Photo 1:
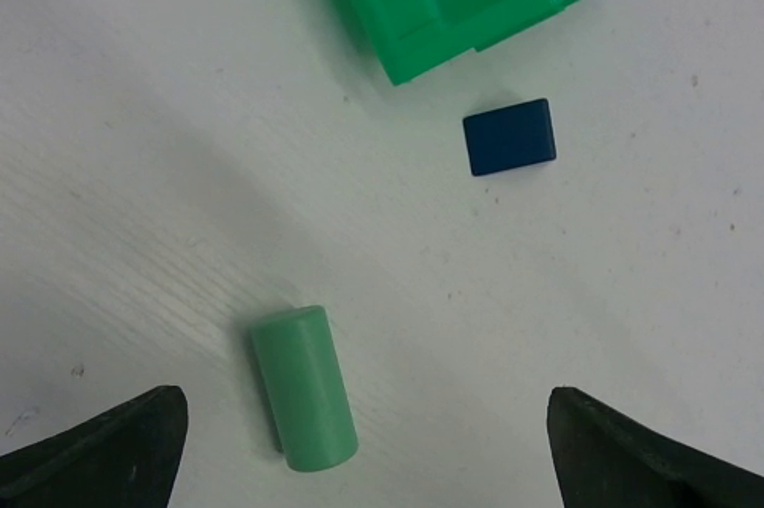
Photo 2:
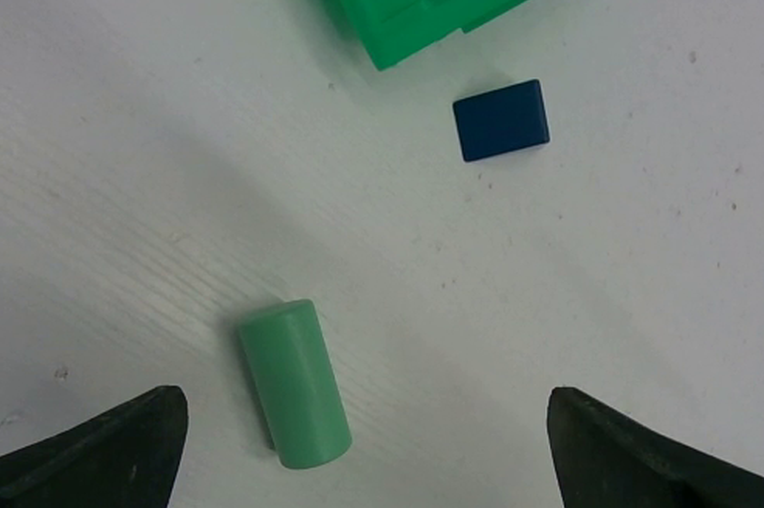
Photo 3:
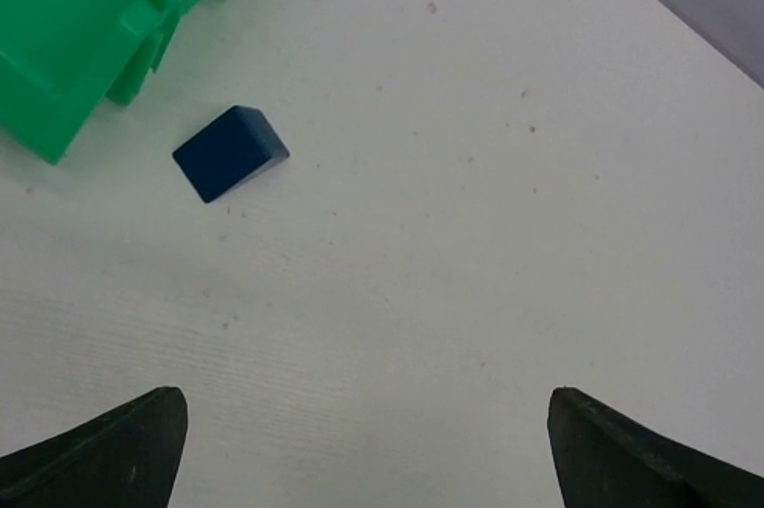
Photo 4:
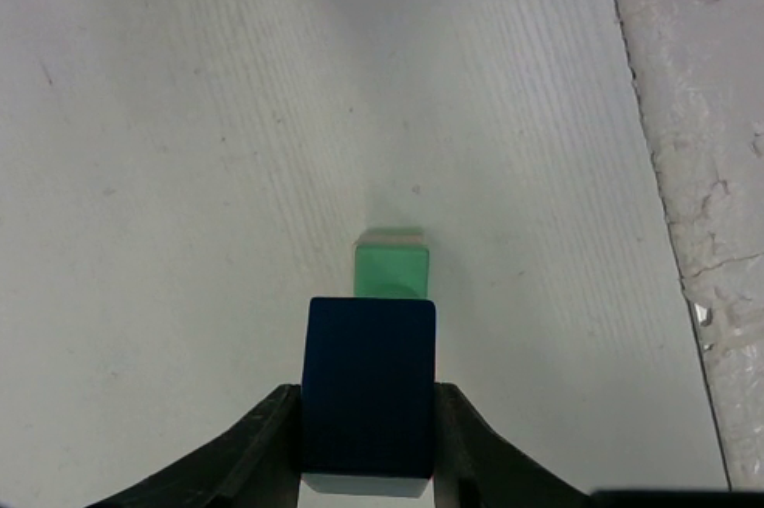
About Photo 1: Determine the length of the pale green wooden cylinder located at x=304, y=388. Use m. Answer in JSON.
{"estimate_m": 0.061}
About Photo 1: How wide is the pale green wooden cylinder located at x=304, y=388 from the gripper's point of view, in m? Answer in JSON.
{"estimate_m": 0.030}
